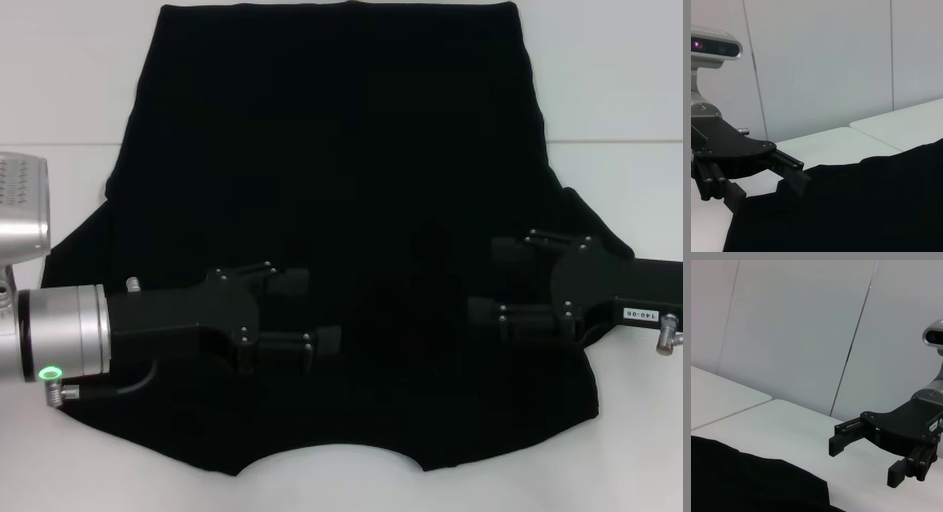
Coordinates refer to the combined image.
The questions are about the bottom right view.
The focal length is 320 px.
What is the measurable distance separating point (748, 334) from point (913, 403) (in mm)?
601

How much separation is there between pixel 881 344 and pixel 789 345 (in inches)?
9.64

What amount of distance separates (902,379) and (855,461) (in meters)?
0.285

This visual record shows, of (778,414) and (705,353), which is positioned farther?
(705,353)

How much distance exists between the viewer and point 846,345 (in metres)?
0.835

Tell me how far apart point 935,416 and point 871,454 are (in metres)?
0.313

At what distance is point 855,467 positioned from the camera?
597 millimetres

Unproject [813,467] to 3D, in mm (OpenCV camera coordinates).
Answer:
(-6, 140, 551)

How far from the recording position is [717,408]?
2.260 feet

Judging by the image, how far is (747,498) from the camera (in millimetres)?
406

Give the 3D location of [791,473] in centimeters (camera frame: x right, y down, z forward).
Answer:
(-4.0, 13.6, 49.2)

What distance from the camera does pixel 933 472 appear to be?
26.83 inches

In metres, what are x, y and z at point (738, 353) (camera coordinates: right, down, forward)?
(-0.230, -0.096, 0.924)

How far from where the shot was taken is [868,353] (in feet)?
2.702

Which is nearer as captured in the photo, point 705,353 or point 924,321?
point 924,321

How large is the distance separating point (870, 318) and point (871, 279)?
0.303 ft

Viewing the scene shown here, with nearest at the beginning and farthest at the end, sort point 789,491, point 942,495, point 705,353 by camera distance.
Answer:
point 789,491 < point 942,495 < point 705,353

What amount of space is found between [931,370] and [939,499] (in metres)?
0.327

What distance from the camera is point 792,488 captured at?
45.6 cm

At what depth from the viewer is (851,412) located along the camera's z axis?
0.860 m

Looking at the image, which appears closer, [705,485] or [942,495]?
[705,485]

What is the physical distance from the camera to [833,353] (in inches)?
33.37

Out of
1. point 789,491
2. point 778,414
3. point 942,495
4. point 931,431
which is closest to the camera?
point 931,431
